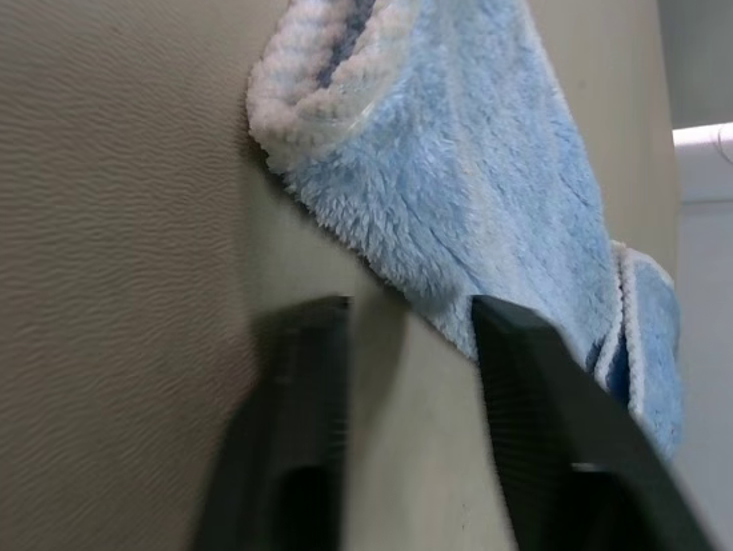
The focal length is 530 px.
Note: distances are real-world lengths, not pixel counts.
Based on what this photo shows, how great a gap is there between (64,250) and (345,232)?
0.048 metres

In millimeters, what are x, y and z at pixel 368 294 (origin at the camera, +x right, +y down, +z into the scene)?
(0, 4, 110)

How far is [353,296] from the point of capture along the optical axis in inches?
4.16

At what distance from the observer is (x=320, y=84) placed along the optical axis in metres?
0.081

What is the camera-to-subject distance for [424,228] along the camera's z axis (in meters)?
0.104

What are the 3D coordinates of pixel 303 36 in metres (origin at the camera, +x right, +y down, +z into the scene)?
(-0.010, -0.038, 0.083)

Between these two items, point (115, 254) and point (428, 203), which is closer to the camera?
point (115, 254)

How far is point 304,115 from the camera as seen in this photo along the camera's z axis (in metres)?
0.073

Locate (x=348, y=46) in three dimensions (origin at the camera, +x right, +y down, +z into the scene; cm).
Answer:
(-0.3, -3.8, 8.5)

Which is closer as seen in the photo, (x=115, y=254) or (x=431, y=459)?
(x=115, y=254)

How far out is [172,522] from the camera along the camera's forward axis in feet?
0.237

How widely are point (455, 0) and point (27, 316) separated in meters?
0.108

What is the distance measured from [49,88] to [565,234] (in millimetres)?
172

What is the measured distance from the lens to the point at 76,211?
2.43 inches

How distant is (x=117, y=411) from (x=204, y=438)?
0.048ft

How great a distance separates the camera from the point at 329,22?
0.282ft

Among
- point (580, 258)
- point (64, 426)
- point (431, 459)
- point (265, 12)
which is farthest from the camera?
point (580, 258)

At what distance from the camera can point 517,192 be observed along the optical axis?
151mm

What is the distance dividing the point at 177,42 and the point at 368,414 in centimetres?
7.7

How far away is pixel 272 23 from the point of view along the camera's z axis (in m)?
0.086

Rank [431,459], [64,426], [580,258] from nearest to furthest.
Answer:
[64,426] → [431,459] → [580,258]

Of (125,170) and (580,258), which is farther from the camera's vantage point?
(580,258)
